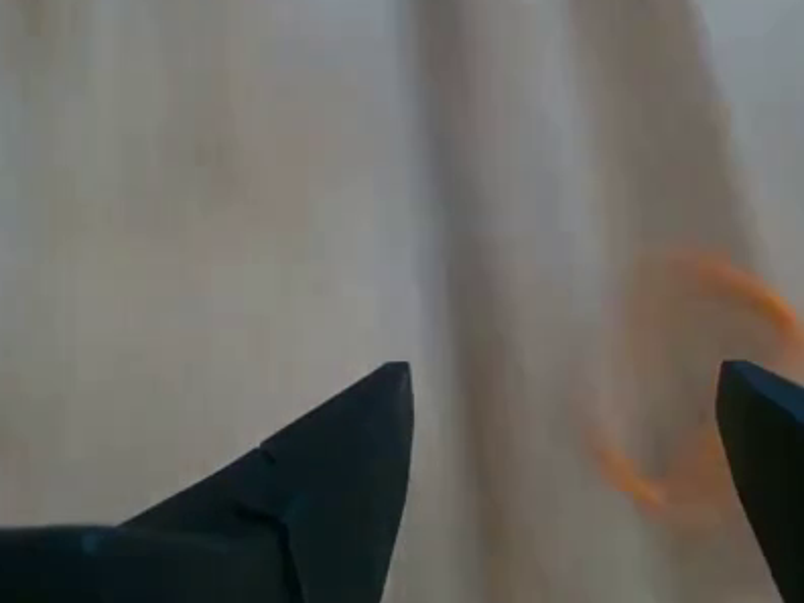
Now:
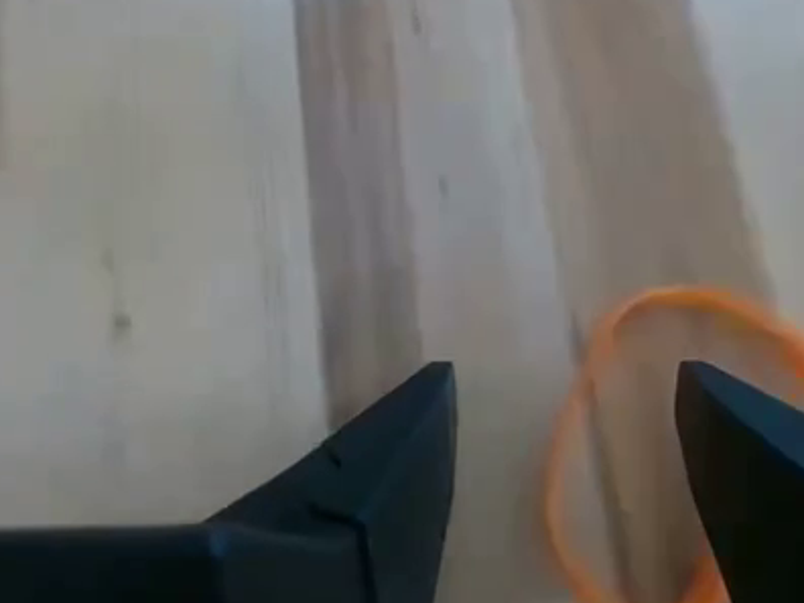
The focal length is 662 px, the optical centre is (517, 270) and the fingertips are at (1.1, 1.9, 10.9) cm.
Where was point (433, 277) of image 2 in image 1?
[504, 252]
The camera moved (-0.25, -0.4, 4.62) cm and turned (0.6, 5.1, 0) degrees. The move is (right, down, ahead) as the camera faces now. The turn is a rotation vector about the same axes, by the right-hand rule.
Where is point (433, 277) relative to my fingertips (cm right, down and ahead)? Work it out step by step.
Match in image 1: (504, 252)
Lens distortion: small
Without the rotation = (504, 252) rotated by (-0.6, -5.1, 0) degrees = (445, 259)
Shift in y = 259 - 277 = -18 px
Pixels from centre = 259 - 270 = -11 px
Depth = (focal length * move down - pixels from centre * move ahead) / shift = (662 * (-0.4) - (-11) * 4.62) / (-18) = (-264.8 - (-50.82)) / (-18) = -213.98 / (-18) = 11.9 cm
Right of the camera = (x - centre x) * depth / focal length = (433 - 517) * 11.9 / 662 = -1.5 cm
Down from the camera = (y - centre y) * depth / focal length = (277 - 270) * 11.9 / 662 = 0.1 cm
Offset = (right, down, depth) - fingertips = (-1.5, 0.1, 11.9) - (1.1, 1.9, 10.9) = (-2.6, -1.8, 1.0) cm
Would closing now pinch that exact spot? no
